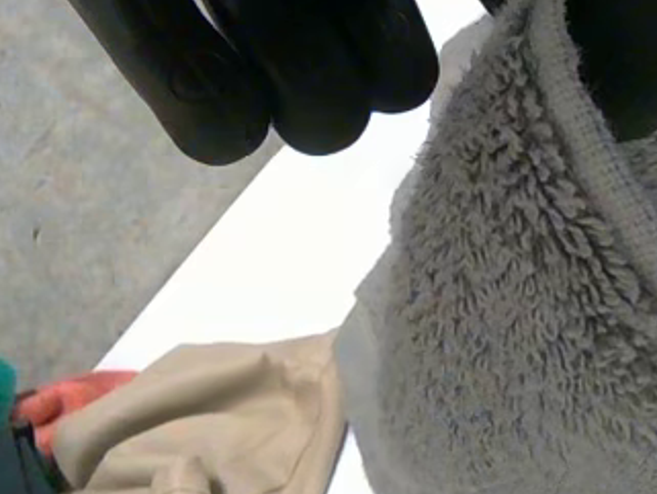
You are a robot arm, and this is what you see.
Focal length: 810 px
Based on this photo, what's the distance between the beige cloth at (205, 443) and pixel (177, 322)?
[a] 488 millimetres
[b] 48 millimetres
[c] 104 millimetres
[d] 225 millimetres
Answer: d
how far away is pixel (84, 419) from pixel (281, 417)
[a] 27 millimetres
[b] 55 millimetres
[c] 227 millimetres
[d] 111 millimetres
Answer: d
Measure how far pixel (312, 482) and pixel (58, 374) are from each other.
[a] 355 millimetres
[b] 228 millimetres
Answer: a
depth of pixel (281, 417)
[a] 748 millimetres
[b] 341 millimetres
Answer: b
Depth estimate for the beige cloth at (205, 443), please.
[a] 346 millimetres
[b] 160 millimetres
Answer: a
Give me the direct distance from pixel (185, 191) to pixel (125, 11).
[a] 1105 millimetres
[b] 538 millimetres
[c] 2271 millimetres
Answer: b
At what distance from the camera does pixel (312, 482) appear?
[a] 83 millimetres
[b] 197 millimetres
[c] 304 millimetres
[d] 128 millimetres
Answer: c
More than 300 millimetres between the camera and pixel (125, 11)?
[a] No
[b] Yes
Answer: a
